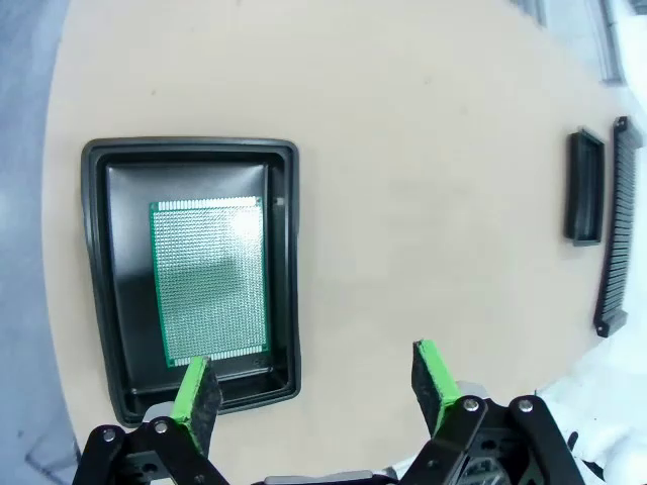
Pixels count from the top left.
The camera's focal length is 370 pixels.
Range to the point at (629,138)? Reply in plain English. The camera is 58 cm from the point at (629,138).
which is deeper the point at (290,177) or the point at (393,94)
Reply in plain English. I think the point at (393,94).
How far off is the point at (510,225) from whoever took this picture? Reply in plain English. I'd estimate 41 cm.
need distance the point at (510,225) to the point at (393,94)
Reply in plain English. The distance is about 23 cm.
